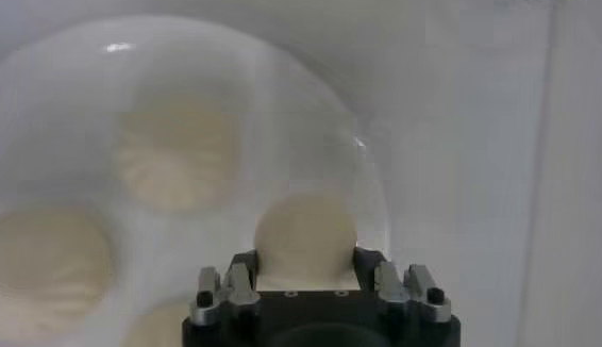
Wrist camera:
What's the depth of point (144,113) in this frame (millimetres)?

~236 millimetres.

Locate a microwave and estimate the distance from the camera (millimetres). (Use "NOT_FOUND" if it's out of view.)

NOT_FOUND

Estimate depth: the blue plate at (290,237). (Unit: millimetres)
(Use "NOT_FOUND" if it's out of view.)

NOT_FOUND

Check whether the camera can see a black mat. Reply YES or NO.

NO.

Where along the depth axis is the plate at (369,183), counting from the camera (millimetres)? (Use "NOT_FOUND" if it's out of view.)

~290 millimetres.

